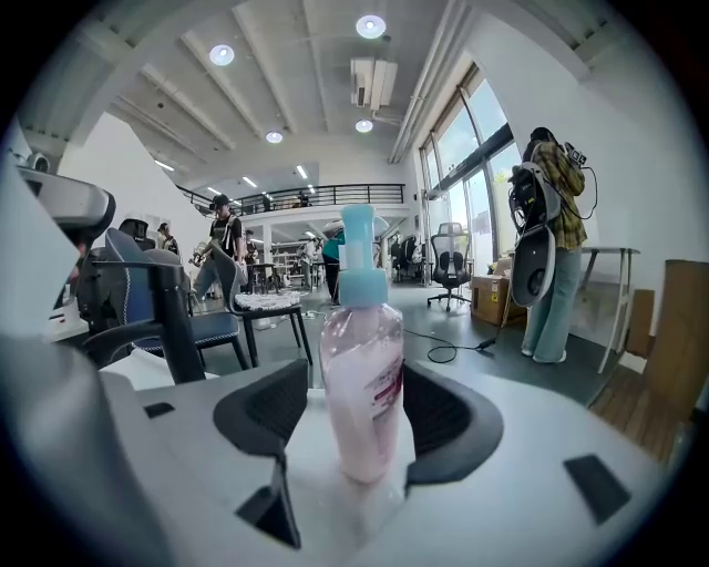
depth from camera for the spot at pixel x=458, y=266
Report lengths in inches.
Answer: The depth is 77.1 in.
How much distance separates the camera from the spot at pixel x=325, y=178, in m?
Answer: Approximately 5.511 m.
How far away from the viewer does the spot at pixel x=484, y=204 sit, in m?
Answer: Approximately 2.378 m.
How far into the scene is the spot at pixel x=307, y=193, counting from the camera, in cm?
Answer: Estimated at 579.0 cm.
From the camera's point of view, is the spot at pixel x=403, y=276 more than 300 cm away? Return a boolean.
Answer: true
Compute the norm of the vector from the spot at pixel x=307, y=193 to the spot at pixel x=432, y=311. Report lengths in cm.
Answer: Estimated: 596.6 cm.
